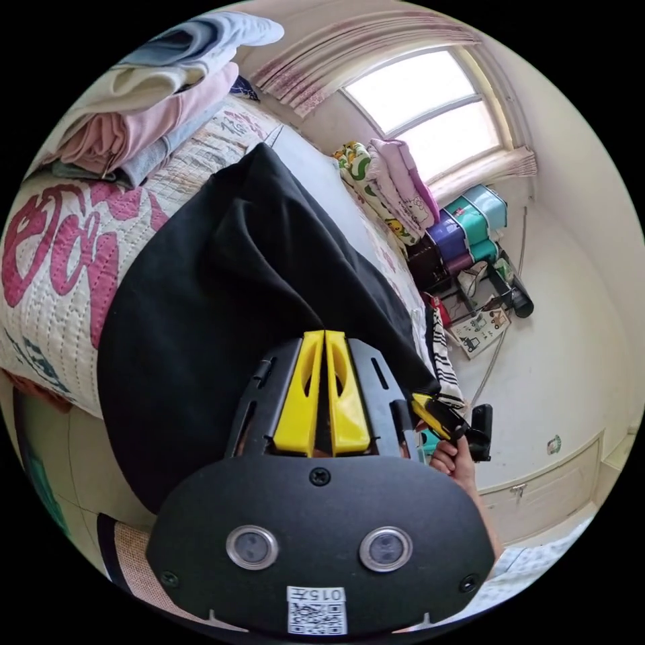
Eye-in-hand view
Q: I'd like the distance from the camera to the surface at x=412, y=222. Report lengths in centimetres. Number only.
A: 131.1
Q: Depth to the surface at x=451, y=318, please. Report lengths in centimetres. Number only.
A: 207.5
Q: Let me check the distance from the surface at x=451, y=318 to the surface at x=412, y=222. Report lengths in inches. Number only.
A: 54.8
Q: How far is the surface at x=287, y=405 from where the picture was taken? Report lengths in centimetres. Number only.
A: 7.3
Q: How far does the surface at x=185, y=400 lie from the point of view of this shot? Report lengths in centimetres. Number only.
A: 9.4
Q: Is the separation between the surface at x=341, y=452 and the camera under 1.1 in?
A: no
